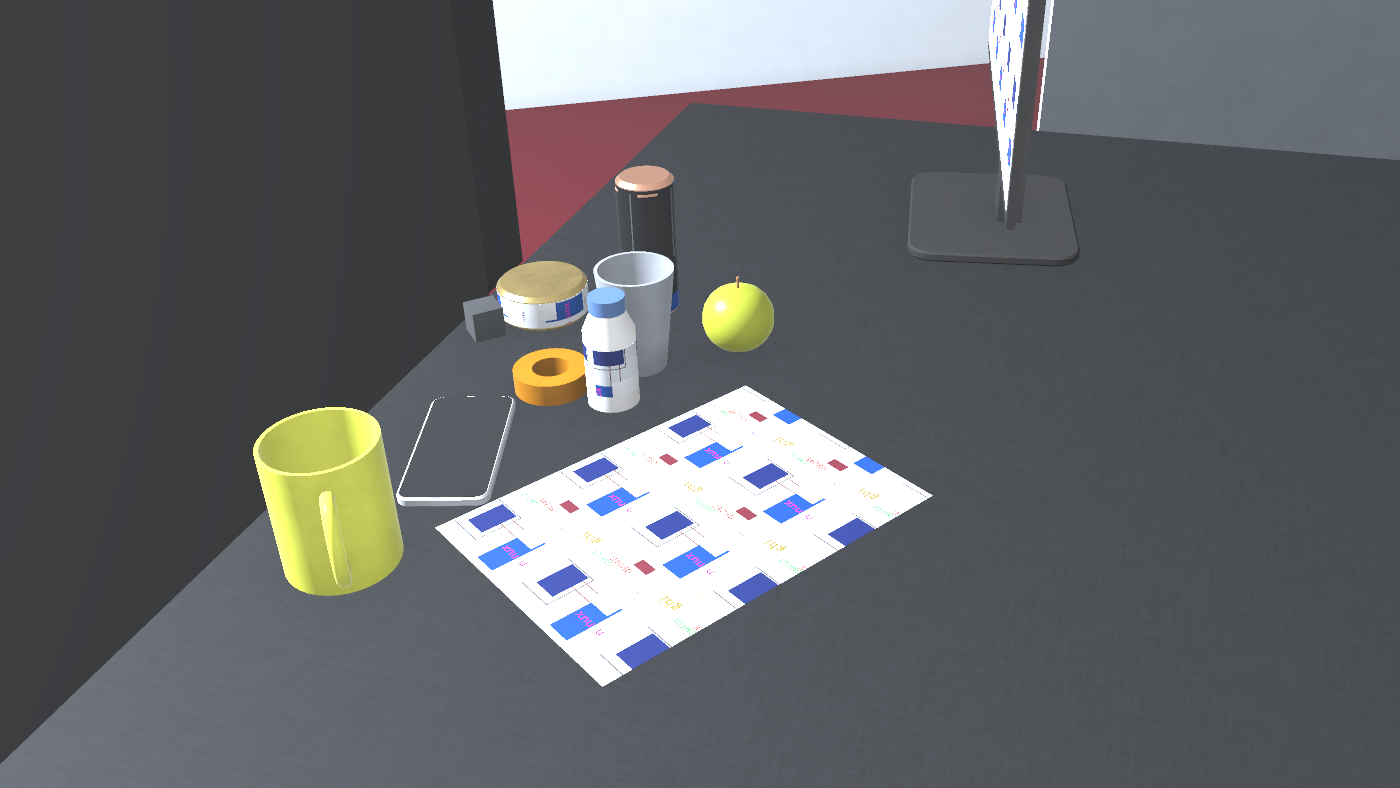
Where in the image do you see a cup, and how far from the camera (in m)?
(643, 301), 1.029 m

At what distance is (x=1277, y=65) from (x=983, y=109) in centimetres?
185.3

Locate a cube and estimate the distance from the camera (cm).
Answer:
(484, 318), 112.9 cm

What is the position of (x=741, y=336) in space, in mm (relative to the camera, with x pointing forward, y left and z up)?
(1075, -36, 50)

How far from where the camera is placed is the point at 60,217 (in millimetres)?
1157

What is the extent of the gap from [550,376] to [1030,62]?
18.15 inches

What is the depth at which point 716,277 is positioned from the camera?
123.6 cm

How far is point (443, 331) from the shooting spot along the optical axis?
73.59 inches

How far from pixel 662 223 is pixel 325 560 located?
0.446 m

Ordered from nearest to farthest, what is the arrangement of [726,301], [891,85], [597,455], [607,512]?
[607,512] < [597,455] < [726,301] < [891,85]

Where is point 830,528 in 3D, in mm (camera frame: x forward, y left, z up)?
(887, -93, -96)

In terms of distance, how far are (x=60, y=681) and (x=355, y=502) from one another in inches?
24.86

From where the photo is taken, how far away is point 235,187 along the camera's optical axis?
4.531ft

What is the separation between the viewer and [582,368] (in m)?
1.054

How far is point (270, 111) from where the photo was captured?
4.655ft

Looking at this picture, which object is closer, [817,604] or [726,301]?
[817,604]

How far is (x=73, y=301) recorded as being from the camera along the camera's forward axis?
1.187 m

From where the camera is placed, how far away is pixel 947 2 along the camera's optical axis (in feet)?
13.103

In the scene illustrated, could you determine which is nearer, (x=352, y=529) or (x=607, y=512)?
(x=352, y=529)
